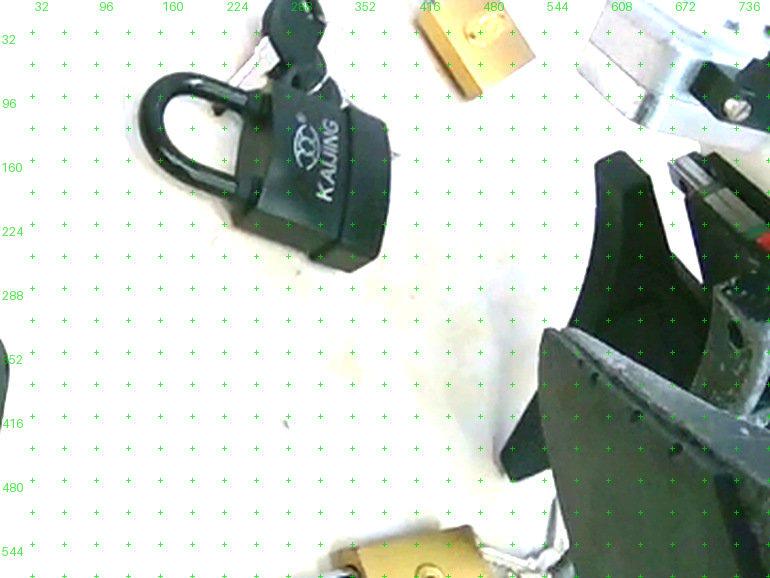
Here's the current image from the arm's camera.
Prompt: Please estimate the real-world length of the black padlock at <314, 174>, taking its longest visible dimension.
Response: 9.0 centimetres

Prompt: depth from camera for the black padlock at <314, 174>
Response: 30.1 centimetres

